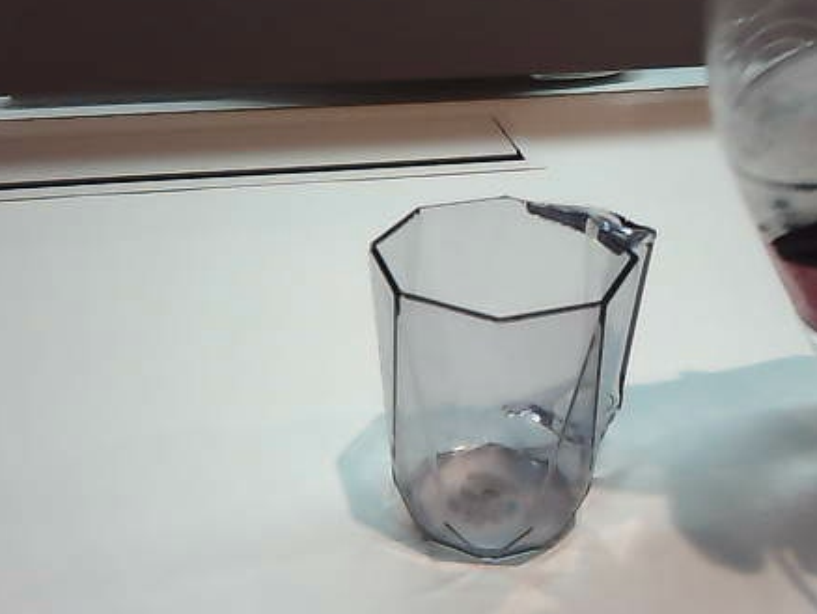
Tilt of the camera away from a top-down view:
59°
